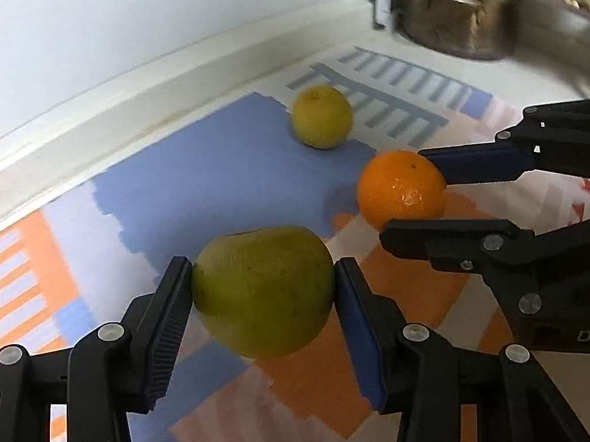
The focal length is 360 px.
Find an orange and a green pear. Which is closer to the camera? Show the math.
Orange: pixel (401, 189), depth ≈ 14.3 cm
Green pear: pixel (263, 291), depth ≈ 10.2 cm
Comparison: 10.2 < 14.3
Closer: green pear
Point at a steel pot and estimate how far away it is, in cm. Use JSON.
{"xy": [454, 21], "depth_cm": 39.7}
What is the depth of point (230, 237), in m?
0.118
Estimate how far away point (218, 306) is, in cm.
10.6
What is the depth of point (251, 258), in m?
0.107
